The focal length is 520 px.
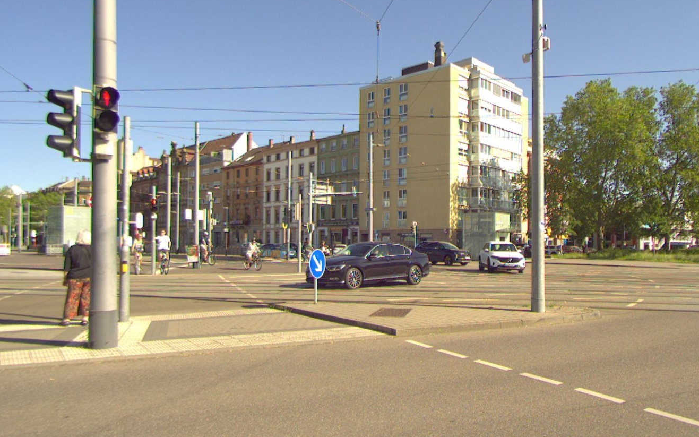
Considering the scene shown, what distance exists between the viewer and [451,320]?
8.27 m

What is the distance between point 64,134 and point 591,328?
8228 mm

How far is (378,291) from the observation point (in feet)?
47.5

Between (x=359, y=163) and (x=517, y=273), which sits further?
(x=359, y=163)

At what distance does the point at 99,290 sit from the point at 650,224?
52953 millimetres

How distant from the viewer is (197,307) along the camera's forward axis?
1121 cm

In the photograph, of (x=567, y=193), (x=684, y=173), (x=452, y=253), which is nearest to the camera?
(x=452, y=253)

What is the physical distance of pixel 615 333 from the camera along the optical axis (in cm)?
799

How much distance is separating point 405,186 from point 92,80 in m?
62.2

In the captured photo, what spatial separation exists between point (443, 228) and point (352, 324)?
5615 centimetres

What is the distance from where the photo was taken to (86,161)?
6.85 m

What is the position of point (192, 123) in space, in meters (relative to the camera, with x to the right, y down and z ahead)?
(-8.54, -4.98, 29.46)

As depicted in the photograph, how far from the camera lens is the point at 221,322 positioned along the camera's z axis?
28.7 ft

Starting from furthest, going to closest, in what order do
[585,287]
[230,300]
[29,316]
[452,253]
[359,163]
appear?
[359,163]
[452,253]
[585,287]
[230,300]
[29,316]

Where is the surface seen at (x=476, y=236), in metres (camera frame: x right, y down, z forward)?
(11.68, 1.60, 47.12)

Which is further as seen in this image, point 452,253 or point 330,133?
point 330,133

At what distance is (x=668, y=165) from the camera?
2624 inches

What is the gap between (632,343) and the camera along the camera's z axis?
287 inches

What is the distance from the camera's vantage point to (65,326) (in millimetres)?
8645

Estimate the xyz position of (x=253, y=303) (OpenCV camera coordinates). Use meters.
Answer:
(-2.08, 1.81, 11.61)

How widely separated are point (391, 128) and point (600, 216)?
2849 centimetres

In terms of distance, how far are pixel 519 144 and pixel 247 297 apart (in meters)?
71.0

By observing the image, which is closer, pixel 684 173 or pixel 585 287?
pixel 585 287
